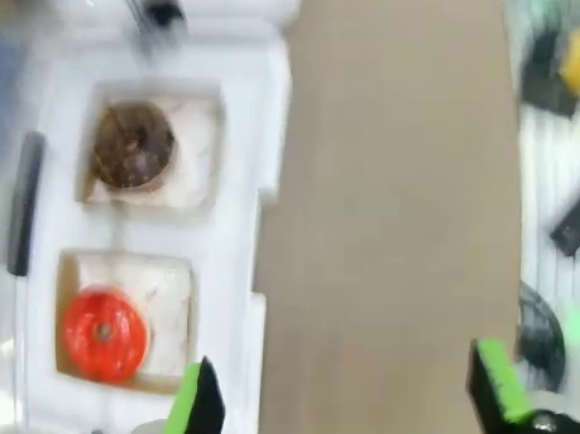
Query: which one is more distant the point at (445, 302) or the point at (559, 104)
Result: The point at (559, 104).
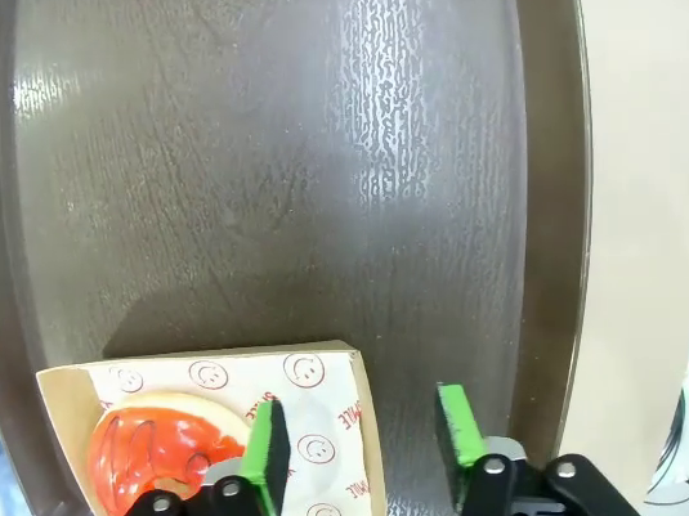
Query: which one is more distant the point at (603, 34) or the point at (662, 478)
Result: The point at (662, 478).
